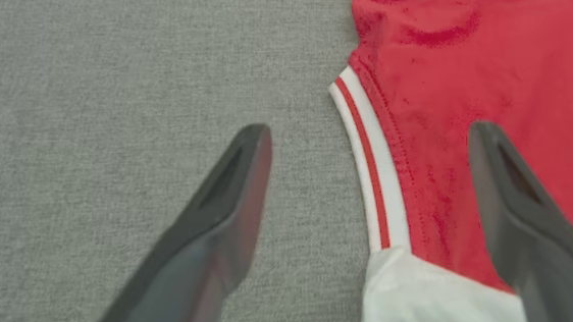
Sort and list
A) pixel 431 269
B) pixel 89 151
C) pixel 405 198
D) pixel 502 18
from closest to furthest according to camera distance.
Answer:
1. pixel 431 269
2. pixel 405 198
3. pixel 89 151
4. pixel 502 18

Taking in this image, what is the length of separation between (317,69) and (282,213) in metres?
0.070

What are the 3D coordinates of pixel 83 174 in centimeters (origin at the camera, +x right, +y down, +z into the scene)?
(-7.5, 0.5, 19.7)

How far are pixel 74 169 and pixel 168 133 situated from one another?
36 mm

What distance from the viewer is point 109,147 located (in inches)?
7.99

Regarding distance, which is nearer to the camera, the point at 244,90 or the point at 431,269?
the point at 431,269

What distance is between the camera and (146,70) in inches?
8.75

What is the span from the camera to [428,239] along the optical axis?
17.4 centimetres

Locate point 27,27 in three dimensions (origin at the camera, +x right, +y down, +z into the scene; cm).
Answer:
(-12.0, -6.3, 24.1)

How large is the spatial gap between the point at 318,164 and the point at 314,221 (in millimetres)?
23

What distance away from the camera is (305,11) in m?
0.239

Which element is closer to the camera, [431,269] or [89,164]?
[431,269]

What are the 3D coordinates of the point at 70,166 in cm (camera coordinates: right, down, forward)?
(-8.0, 0.2, 19.9)

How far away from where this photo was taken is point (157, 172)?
19.6 centimetres

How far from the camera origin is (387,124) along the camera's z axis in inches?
7.73

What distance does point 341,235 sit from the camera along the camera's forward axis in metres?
0.180

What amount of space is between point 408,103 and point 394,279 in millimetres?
75

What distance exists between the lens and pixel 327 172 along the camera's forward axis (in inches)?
7.59

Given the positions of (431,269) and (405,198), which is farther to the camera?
(405,198)

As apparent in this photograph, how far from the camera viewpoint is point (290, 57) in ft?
0.732

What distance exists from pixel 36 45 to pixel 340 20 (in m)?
0.139

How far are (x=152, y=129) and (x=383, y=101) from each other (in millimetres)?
94

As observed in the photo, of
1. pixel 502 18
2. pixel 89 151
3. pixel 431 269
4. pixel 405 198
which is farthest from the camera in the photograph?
pixel 502 18
